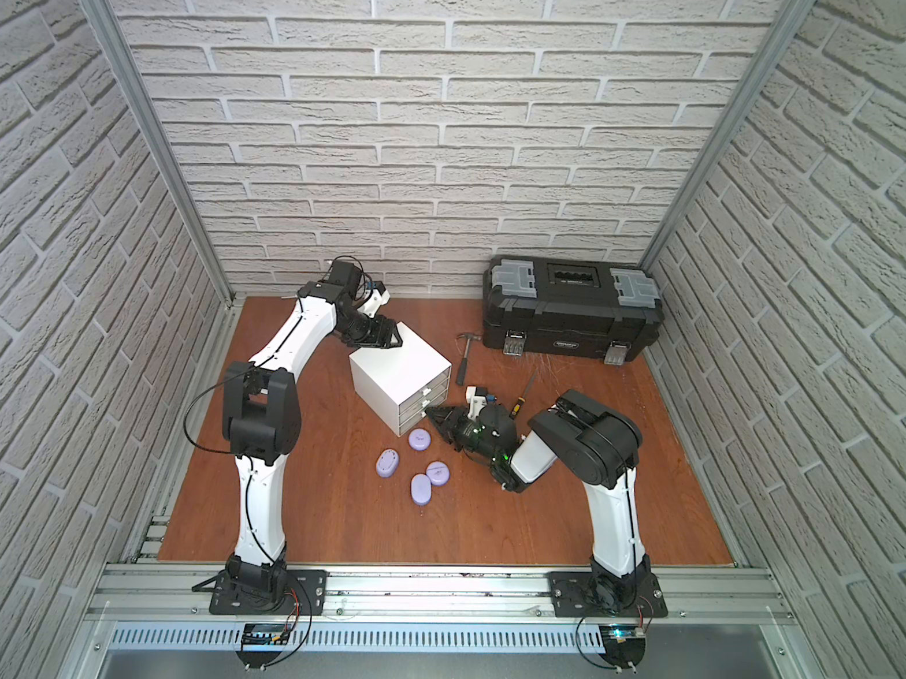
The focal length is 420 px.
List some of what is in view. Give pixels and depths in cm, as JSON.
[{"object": "white drawer cabinet", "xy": [403, 383], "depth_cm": 87.1}, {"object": "black plastic toolbox", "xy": [608, 312], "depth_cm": 96.6}, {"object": "steel claw hammer", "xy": [467, 338], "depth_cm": 112.0}, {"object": "aluminium frame rail", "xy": [356, 593], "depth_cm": 76.6}]
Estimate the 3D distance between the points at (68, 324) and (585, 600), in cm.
99.3
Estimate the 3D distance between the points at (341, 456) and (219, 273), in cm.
63.2
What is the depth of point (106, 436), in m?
0.766
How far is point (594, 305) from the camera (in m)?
0.978
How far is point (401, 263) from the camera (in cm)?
117.1
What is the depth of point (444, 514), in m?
0.842
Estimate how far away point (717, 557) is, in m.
0.803
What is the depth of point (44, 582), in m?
0.644
